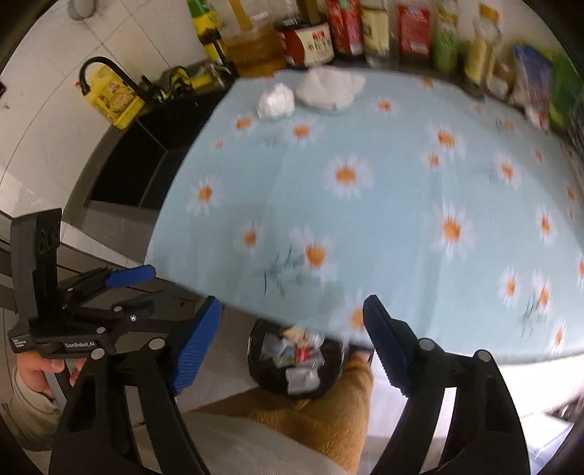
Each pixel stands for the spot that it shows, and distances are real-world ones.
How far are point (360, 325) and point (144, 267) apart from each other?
231 millimetres

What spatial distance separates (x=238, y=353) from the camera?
104.6cm

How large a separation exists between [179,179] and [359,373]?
61.0 cm

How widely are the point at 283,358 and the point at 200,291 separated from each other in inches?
16.58

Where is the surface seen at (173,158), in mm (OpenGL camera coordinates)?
(-388, 282, -643)

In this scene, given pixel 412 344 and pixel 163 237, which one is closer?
pixel 412 344

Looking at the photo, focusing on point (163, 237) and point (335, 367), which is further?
point (335, 367)

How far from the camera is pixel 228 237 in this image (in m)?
0.256

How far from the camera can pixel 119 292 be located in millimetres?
670

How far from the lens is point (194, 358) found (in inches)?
2.99

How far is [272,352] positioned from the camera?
1.874 feet

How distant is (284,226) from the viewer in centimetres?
24.1

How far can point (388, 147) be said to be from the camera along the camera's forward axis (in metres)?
0.242

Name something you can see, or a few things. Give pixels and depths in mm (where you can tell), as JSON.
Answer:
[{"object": "small wad", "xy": [276, 101], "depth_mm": 271}, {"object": "bigger plastic bag", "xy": [331, 90], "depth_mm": 252}, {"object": "black bin", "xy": [331, 380], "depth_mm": 465}, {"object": "dark sink", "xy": [154, 146], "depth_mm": 613}, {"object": "black tap", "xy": [126, 78]}]

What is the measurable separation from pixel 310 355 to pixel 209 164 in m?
0.519

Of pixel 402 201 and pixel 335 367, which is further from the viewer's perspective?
pixel 335 367

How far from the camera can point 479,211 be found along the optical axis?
187mm

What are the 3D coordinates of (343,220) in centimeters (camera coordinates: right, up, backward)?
(5.6, 2.2, -22.6)
